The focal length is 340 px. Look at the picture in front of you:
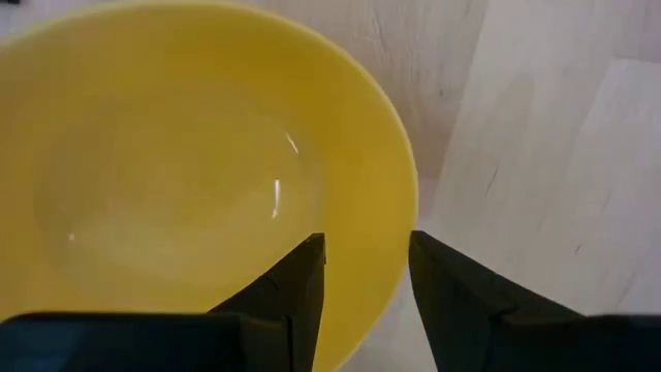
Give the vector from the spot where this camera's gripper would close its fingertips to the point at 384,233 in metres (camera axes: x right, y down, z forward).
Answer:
(0.008, -0.003, 0.009)

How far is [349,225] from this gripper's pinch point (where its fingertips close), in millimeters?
22

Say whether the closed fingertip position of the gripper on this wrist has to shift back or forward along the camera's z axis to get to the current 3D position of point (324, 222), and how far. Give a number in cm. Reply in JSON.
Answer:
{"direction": "forward", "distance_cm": 3.0}

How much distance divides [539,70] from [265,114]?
0.104 metres

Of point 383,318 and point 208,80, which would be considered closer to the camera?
point 208,80

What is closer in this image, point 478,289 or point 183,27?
point 478,289

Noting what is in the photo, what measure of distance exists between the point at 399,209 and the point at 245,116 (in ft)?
0.225

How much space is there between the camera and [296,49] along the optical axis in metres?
0.103

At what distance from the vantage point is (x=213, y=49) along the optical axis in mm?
105

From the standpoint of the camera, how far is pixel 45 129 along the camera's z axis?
0.373 ft

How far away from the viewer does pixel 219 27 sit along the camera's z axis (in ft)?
0.316

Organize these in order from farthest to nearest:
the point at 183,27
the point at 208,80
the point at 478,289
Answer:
the point at 208,80
the point at 183,27
the point at 478,289

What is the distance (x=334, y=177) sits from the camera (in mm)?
133

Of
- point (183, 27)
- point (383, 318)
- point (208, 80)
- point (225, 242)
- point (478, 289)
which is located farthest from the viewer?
point (383, 318)

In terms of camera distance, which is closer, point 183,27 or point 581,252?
point 183,27

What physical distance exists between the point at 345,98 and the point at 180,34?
5.3 centimetres

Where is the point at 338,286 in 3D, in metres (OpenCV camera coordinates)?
(0.002, 0.037, 0.125)

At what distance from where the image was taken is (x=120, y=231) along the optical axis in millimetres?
140

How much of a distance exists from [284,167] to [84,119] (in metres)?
0.074

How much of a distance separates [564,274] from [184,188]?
17.2 centimetres

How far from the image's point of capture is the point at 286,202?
0.466ft

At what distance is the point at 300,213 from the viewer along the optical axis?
0.142 m

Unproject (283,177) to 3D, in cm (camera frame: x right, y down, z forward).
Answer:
(-2.0, -0.5, 13.9)

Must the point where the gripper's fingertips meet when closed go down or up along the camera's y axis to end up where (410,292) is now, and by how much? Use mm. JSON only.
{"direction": "down", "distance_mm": 32}

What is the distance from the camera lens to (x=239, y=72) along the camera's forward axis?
11.7 cm

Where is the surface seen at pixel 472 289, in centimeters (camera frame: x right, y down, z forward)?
(2.8, 2.0, 6.7)

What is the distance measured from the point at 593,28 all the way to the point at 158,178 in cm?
17.3
